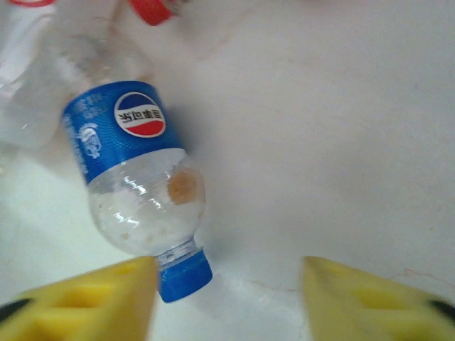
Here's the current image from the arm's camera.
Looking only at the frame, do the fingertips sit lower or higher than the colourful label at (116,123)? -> Lower.
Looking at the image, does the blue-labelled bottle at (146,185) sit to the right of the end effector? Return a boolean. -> False
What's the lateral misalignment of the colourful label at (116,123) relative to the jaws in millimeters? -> Left by 56 millimeters.
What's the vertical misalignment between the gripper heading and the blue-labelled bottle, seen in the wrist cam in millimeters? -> Up by 4 millimeters.
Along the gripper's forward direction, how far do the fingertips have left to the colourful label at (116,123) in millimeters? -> Roughly 64 millimeters.
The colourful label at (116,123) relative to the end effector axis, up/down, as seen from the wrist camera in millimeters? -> Up by 31 millimeters.
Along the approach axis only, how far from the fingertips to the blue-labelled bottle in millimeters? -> Roughly 50 millimeters.
